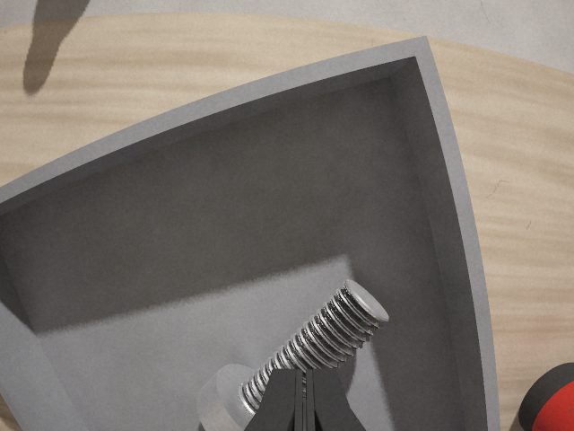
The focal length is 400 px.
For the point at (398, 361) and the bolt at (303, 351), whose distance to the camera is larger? The point at (398, 361).
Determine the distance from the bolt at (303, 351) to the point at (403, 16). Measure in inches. Around 4.8 in, point to point.
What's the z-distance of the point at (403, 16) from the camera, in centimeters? The point at (403, 16) sits about 12.8 cm away.
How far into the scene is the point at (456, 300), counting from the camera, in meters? Maybe 0.127 m.
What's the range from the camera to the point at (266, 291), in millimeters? Roughly 145 mm.
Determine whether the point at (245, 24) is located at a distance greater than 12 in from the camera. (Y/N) N.
